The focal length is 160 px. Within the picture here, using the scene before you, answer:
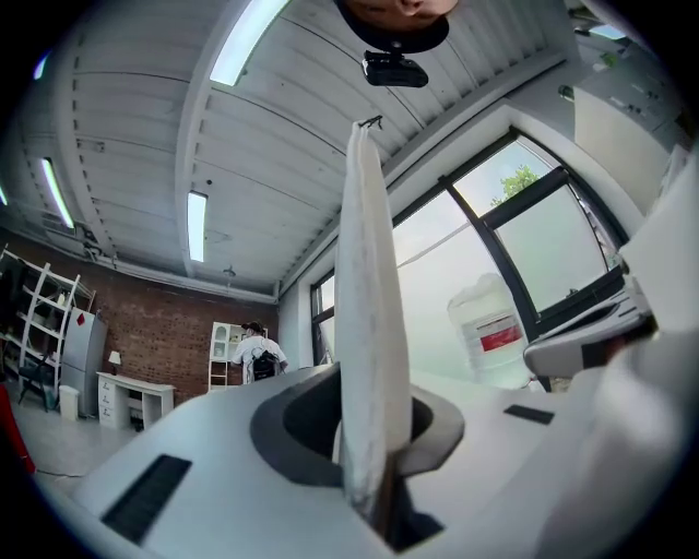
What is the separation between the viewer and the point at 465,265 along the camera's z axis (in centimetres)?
118.6

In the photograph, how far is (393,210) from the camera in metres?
1.76

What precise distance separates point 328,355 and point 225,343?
1884 millimetres

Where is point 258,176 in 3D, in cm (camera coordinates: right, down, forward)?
(-97.4, -108.0, 145.3)

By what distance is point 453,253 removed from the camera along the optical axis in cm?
128.5

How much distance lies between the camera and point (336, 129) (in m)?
1.18

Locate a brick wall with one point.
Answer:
(153, 328)

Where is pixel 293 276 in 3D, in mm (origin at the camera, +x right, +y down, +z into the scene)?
(-1078, -12, 3027)

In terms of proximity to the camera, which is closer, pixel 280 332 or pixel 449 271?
pixel 449 271

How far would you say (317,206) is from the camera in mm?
1958

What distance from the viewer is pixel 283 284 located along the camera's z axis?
11.201ft

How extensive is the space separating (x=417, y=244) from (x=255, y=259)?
263.0 centimetres

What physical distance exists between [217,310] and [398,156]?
3851 mm

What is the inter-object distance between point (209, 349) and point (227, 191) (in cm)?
268.7

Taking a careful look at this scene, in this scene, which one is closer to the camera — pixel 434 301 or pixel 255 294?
pixel 434 301

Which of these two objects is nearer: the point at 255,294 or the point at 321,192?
the point at 321,192

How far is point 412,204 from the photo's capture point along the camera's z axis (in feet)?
5.54

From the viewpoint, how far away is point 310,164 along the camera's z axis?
57.39 inches
